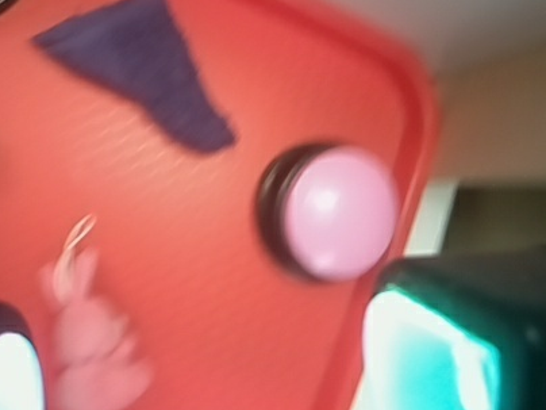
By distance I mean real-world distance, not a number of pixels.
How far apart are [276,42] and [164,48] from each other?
78 mm

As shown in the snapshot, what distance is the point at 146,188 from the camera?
0.260 m

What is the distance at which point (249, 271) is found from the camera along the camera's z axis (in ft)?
0.929

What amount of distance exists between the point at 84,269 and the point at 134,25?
14.4 cm

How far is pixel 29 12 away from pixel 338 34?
0.198m

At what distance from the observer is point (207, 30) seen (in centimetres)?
27.4

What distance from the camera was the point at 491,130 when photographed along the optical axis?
0.939ft

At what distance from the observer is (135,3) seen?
24.6cm

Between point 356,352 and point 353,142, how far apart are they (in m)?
0.136

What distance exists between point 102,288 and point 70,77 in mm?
125

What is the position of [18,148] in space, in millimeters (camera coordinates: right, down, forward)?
(-144, -31, 234)

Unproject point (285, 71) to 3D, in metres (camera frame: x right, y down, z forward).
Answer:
(0.009, -0.088, 0.293)

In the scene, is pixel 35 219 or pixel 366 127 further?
pixel 366 127

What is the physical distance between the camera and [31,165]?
0.777 ft

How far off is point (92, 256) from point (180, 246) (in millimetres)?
52

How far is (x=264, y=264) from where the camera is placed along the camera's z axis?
11.29 inches

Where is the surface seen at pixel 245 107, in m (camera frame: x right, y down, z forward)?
(-0.017, -0.062, 0.282)

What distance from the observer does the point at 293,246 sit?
0.861 feet

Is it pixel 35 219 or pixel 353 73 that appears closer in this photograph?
pixel 35 219

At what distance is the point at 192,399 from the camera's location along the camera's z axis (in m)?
0.270
